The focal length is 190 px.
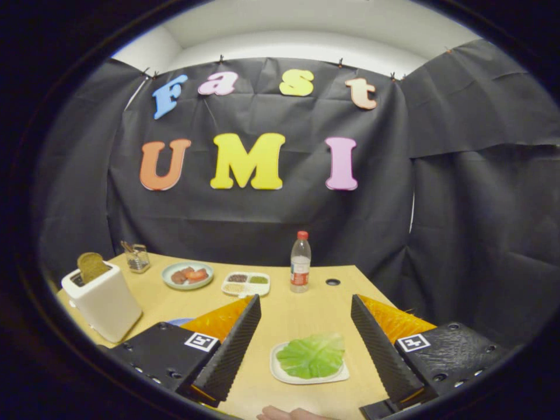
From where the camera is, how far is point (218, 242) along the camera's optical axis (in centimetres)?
88.6

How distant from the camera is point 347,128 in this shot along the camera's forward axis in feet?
2.822

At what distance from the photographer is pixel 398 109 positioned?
2.594 ft

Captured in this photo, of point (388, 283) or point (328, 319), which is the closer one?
point (328, 319)

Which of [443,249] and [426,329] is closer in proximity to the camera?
[426,329]

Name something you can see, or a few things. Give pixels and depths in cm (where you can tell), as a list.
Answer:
- small glass holder (137, 257)
- small white tray (282, 373)
- white toaster (104, 300)
- red cap (303, 235): 56.1 cm
- leafy greens (312, 354)
- white divided dish (246, 283): 59.0 cm

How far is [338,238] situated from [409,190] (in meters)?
0.490

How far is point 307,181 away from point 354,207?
0.288m

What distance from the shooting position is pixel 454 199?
54.5 cm

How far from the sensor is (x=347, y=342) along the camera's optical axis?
11.88 inches

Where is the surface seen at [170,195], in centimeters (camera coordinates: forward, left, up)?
(85.7, 57.8, 8.7)

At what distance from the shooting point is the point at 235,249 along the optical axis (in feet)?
2.932

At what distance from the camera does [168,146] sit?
84.6cm

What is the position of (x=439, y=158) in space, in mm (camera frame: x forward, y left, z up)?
(616, -736, 293)

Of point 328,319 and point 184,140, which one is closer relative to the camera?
point 328,319

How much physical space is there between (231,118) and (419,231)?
3.898 feet

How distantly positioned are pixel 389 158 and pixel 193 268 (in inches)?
43.84

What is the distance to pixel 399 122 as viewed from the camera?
800mm
